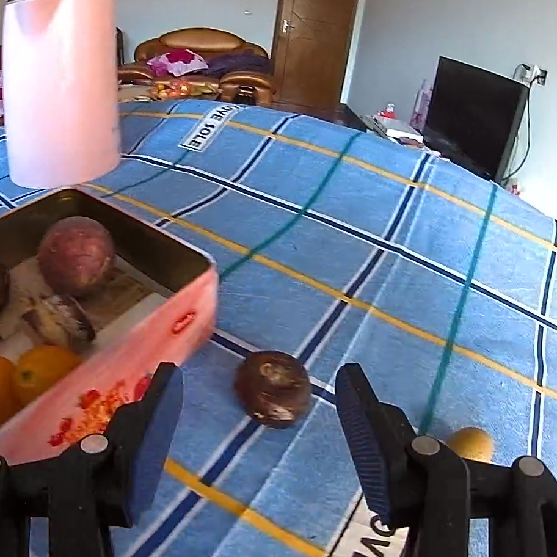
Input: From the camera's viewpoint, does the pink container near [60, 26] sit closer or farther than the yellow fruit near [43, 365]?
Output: farther
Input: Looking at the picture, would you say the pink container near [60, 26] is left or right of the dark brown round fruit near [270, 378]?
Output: left
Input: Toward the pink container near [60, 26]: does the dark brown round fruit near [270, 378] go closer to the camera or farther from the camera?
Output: farther
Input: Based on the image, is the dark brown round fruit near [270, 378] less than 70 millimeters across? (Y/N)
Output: Y
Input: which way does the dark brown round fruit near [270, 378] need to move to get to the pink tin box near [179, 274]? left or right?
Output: left
